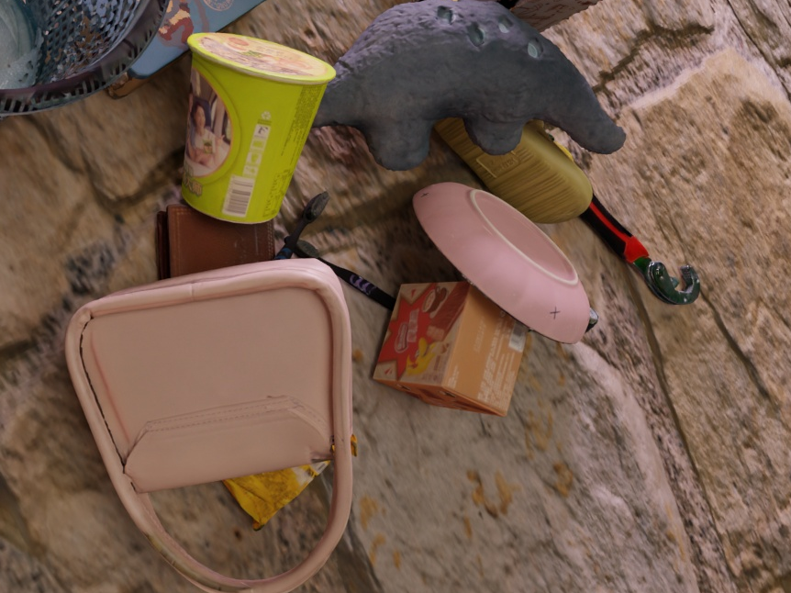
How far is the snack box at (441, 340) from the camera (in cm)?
73.1
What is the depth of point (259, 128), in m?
0.591
